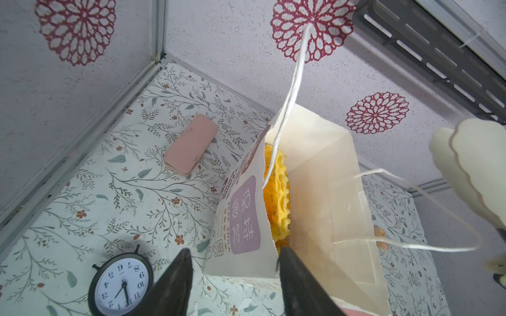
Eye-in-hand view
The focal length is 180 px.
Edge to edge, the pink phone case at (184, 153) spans 69 millimetres.
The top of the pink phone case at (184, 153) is 32 millimetres above the table.
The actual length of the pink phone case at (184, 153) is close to 161 millimetres.
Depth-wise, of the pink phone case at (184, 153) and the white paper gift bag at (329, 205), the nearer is the white paper gift bag.
